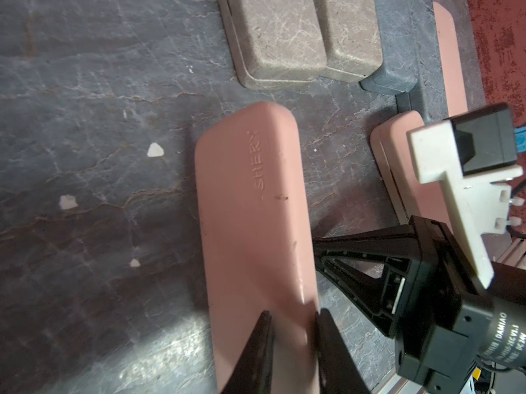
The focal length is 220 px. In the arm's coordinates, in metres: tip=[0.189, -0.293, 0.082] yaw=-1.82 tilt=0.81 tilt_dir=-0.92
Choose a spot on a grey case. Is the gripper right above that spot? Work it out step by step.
Grey case: at (272, 29)
Where the gripper would land: (294, 320)
Error right in the image ≈ 0.007 m (measured in the arm's xy plane; from this camera angle, the point appears left of the landing spot)
Error up in the image ≈ 0.163 m
Image right, in the arm's axes = (cos(yaw), sin(yaw)) = (cos(-1.82), sin(-1.82)) = (-0.247, -0.969)
Image up, in the arm's axes = (-sin(yaw), cos(yaw)) = (0.969, -0.247)
Move = error right * image right + error up * image up = 0.007 * (-0.247, -0.969) + 0.163 * (0.969, -0.247) = (0.156, -0.047) m
Target = tip + move = (0.189, -0.293) + (0.156, -0.047) = (0.345, -0.340) m
Distance to move = sqrt(0.156^2 + (-0.047)^2) = 0.163 m
Lined up (within 0.02 m)? 0.163 >= 0.02, so no
